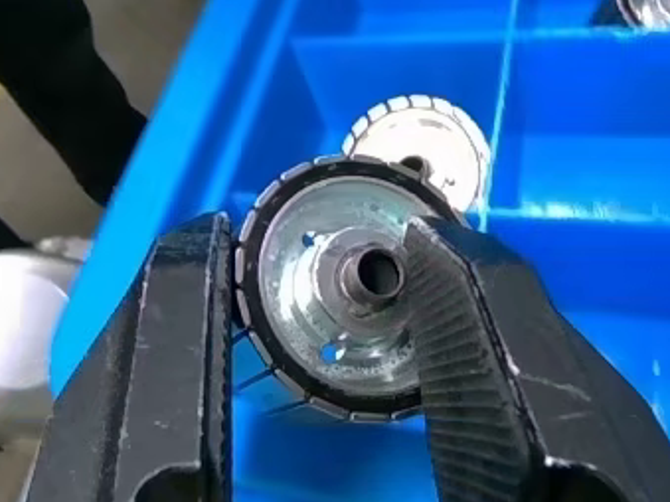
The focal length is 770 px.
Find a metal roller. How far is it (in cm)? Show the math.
Pixel: (323, 269)
Endpoints: (309, 402), (367, 160)
Span in pixels = sqrt((367 - 309)^2 + (402 - 160)^2) = 249 px
Real span ≈ 3.6 cm
Distance = focal length * real span / span in pixels = 770 * 3.6 / 249 = 11.1 cm
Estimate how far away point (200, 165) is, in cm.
17.0
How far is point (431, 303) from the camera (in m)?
0.09
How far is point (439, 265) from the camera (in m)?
0.09
